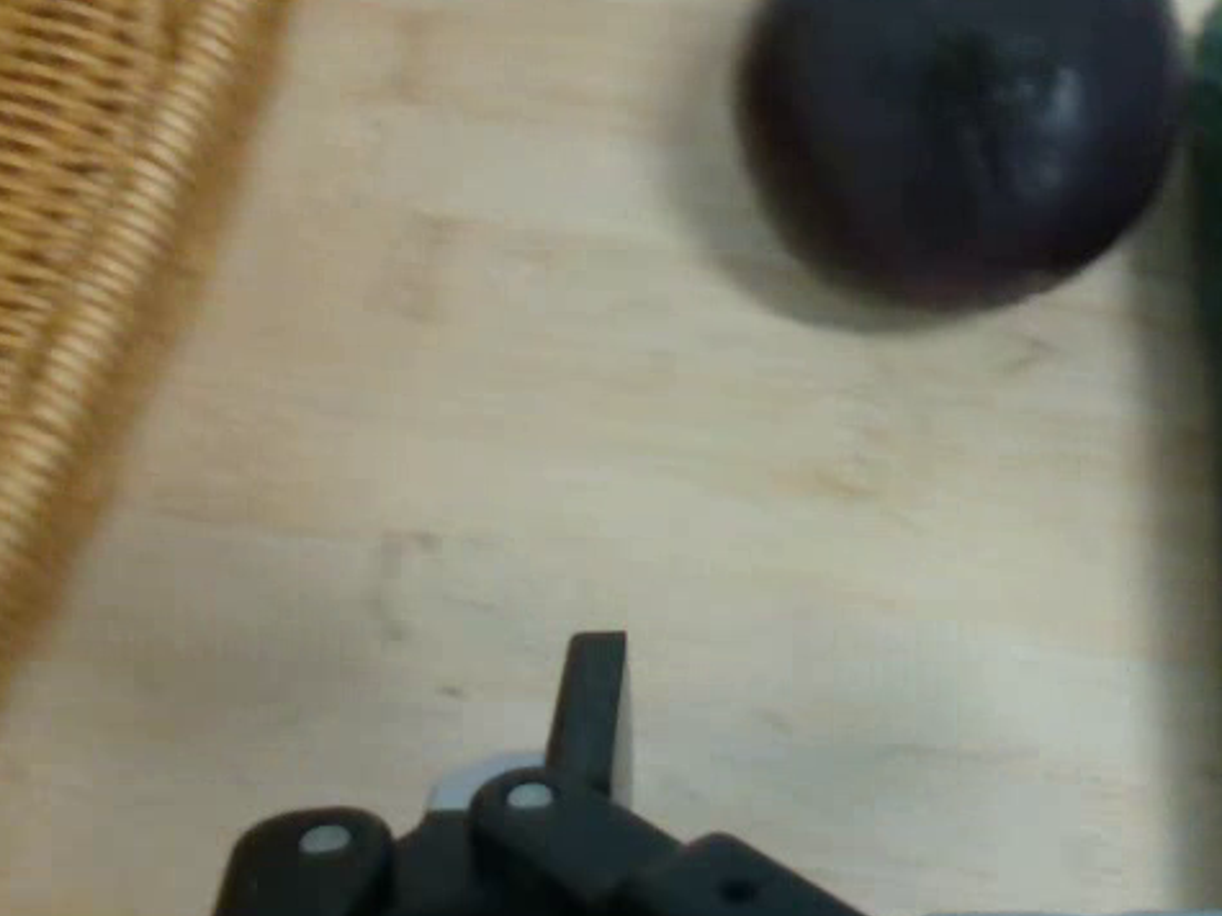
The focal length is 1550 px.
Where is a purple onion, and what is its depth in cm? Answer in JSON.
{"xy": [966, 88], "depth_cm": 27.3}
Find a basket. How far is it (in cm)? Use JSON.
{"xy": [42, 266], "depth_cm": 31.4}
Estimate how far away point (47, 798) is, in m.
0.288
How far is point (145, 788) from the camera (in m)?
0.289
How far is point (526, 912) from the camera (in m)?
0.130
